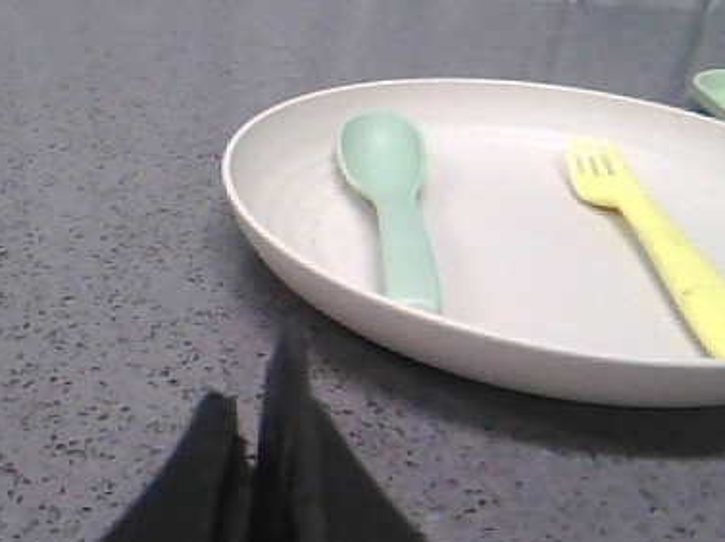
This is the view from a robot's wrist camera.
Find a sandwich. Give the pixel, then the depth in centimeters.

sandwich not visible

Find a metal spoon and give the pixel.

no metal spoon visible

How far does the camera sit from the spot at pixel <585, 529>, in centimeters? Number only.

22.2

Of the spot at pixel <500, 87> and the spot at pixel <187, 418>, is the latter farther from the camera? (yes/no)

no

